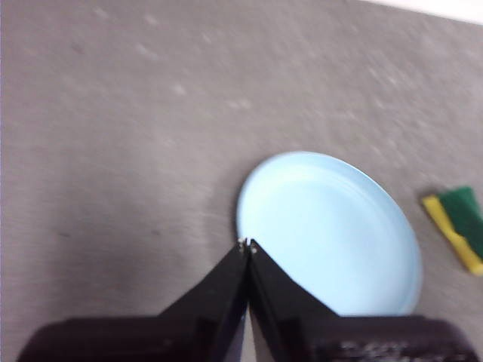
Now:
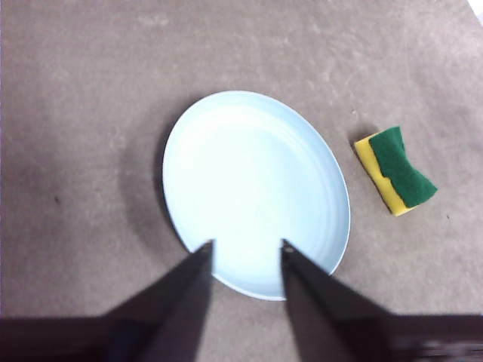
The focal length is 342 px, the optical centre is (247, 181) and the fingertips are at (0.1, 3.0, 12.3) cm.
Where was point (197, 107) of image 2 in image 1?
[269, 165]
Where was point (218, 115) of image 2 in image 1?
[288, 173]
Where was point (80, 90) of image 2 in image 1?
[180, 154]
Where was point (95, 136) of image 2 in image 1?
[188, 186]
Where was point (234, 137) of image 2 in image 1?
[301, 191]
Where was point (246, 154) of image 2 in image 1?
[313, 206]
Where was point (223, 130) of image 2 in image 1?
[292, 185]
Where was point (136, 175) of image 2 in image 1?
[217, 218]
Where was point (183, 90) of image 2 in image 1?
[259, 153]
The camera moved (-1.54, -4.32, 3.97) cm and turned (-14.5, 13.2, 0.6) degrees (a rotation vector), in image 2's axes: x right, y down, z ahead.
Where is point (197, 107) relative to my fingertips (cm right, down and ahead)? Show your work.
Match in image 1: (269, 165)
Lens distortion: small
Without the rotation = (269, 165) rotated by (14.5, -13.2, -0.6) degrees = (188, 74)
Parallax in y = 74 - 107 = -33 px
Pixels from centre = 74 - 181 = -107 px
Depth = (focal length * move down - pixels from centre * move ahead) / parallax = (342 * (-4.32) - (-107) * 3.97) / (-33) = (-1477.44 - (-424.79)) / (-33) = -1052.65 / (-33) = 31.9 cm
Right of the camera = (x - centre x) * depth / focal length = (197 - 247) * 31.9 / 342 = -4.7 cm
Down from the camera = (y - centre y) * depth / focal length = (107 - 181) * 31.9 / 342 = -6.9 cm
Offset = (right, down, depth) - fingertips = (-4.7, -6.9, 31.9) - (0.1, 3.0, 12.3) = (-4.8, -9.9, 19.6) cm
Between the fingers? no
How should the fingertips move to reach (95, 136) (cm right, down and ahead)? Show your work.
Match in image 1: (188, 186)
Lens distortion: small
Without the rotation = (188, 186) rotated by (14.5, -13.2, -0.6) degrees = (98, 96)
Parallax in y = 96 - 136 = -40 px
Pixels from centre = 96 - 181 = -85 px
Depth = (focal length * move down - pixels from centre * move ahead) / parallax = (342 * (-4.32) - (-85) * 3.97) / (-40) = (-1477.44 - (-337.45)) / (-40) = -1139.99 / (-40) = 28.5 cm
Right of the camera = (x - centre x) * depth / focal length = (95 - 247) * 28.5 / 342 = -12.7 cm
Down from the camera = (y - centre y) * depth / focal length = (136 - 181) * 28.5 / 342 = -3.8 cm
Offset = (right, down, depth) - fingertips = (-12.7, -3.8, 28.5) - (0.1, 3.0, 12.3) = (-12.8, -6.8, 16.2) cm
Between the fingers? no
